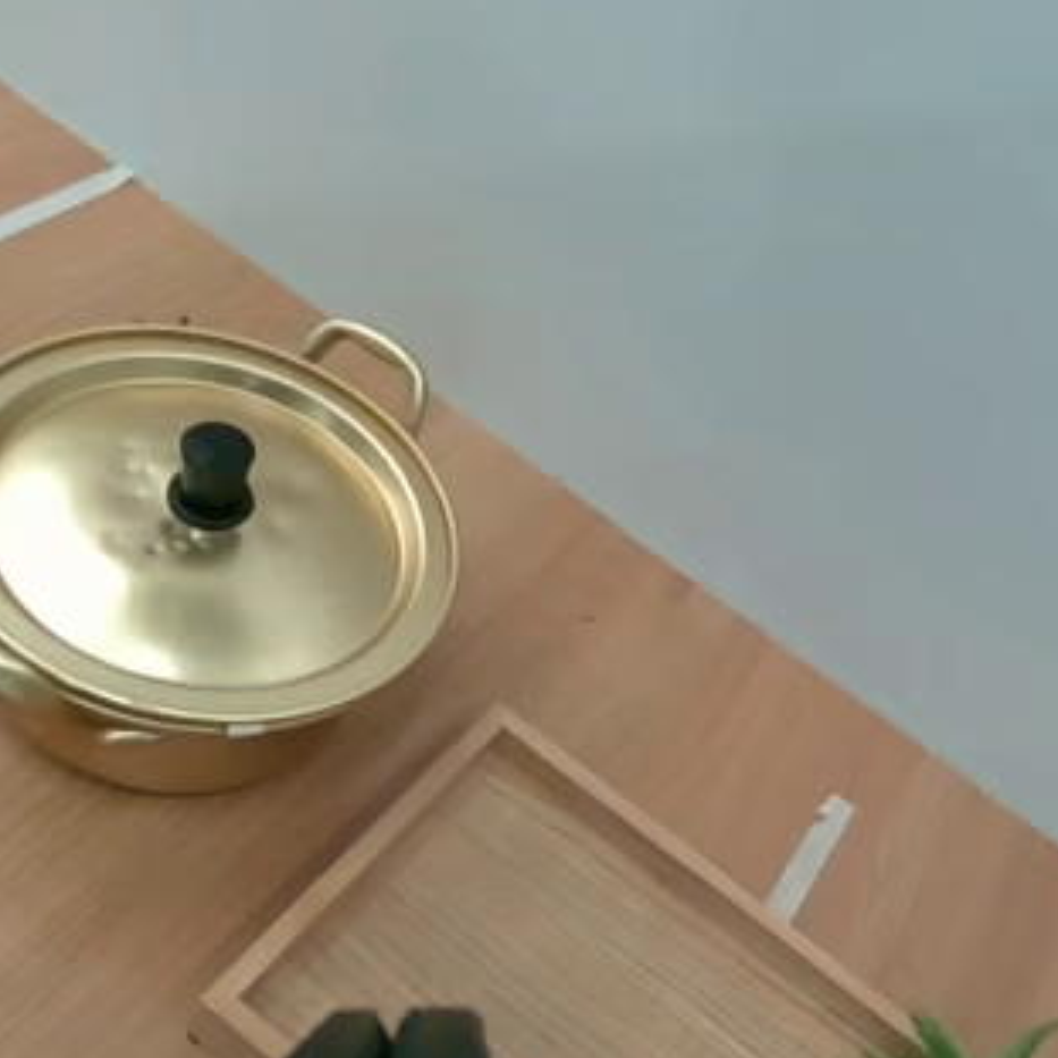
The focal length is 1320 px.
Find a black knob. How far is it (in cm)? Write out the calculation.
Position in the image: (209, 477)
Endpoints: (210, 423), (210, 532)
Apparent span = 532 - 423 = 109 px
True span ≈ 3.4 cm
Distance = focal length * true span / apparent span = 1320 * 3.4 / 109 = 41.2 cm
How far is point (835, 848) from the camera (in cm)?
52.9
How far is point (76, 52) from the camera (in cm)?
61.3
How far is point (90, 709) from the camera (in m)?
0.372
